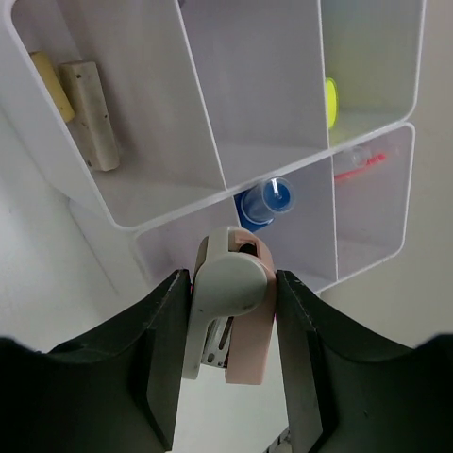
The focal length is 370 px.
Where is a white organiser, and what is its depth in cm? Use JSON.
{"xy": [213, 82], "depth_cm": 19.4}
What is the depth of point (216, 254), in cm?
13.2
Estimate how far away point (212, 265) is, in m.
0.129
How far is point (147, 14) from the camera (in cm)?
13.3
